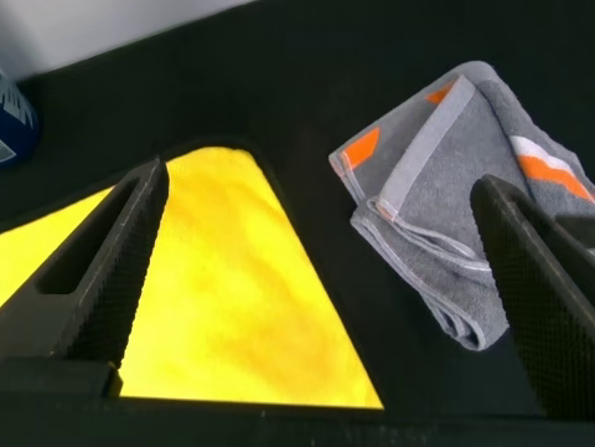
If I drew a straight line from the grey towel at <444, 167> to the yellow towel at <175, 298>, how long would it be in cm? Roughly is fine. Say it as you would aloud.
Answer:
Twenty-five centimetres
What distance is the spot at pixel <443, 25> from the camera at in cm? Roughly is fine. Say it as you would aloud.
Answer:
Forty-one centimetres
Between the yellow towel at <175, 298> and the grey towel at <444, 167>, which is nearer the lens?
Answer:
The yellow towel
